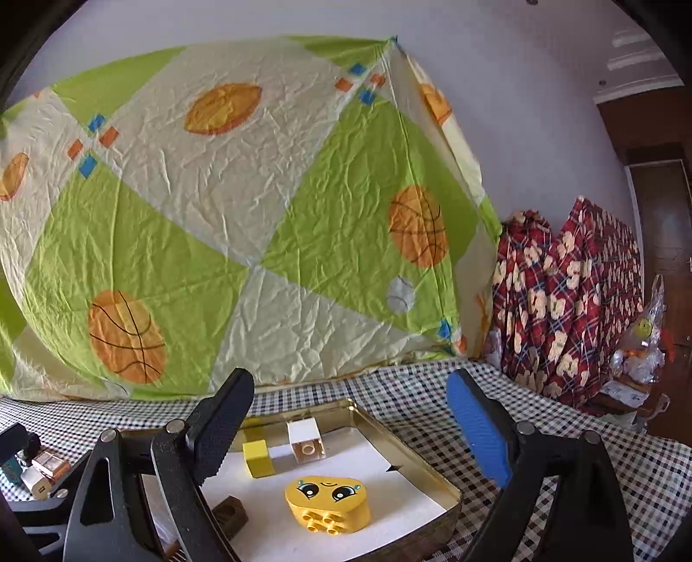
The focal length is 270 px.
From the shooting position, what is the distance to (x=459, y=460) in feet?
0.72

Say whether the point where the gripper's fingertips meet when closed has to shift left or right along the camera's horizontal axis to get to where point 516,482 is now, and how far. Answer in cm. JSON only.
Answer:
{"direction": "right", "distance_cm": 4.2}

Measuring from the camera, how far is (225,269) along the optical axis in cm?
37.1

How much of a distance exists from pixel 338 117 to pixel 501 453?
0.53 metres

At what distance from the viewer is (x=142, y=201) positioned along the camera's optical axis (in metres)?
0.31

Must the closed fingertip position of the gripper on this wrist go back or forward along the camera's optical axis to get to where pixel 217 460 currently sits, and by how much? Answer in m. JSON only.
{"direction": "back", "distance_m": 0.060}

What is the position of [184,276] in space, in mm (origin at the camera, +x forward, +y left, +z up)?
(347, 248, 31)

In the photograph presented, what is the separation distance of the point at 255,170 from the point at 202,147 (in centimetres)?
10.8

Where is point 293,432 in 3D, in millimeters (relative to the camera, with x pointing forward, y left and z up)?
(249, 57, -141)

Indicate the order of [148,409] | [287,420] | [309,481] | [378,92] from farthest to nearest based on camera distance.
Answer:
[378,92]
[148,409]
[287,420]
[309,481]

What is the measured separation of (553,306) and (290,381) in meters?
0.63

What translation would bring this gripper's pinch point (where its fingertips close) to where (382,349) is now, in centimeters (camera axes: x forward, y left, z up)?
(34.3, -6.0, -5.7)

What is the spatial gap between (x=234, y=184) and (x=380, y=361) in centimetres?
39.4

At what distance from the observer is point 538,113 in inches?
24.94

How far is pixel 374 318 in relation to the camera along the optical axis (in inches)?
18.22

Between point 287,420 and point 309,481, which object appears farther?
point 287,420

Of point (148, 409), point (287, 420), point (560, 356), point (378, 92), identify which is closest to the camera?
point (287, 420)

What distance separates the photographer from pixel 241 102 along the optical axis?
0.35 m

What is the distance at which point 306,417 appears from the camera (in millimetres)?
279

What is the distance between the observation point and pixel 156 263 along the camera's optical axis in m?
0.33

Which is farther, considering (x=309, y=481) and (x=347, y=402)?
(x=347, y=402)

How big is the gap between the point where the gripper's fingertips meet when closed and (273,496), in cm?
17.1

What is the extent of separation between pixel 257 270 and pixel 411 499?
0.36 metres

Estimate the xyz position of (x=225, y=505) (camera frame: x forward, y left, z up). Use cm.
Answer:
(15.0, 10.1, -17.0)

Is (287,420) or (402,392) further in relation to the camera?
(402,392)

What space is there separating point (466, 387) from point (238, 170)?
1.401 ft

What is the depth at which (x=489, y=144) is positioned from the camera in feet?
1.87
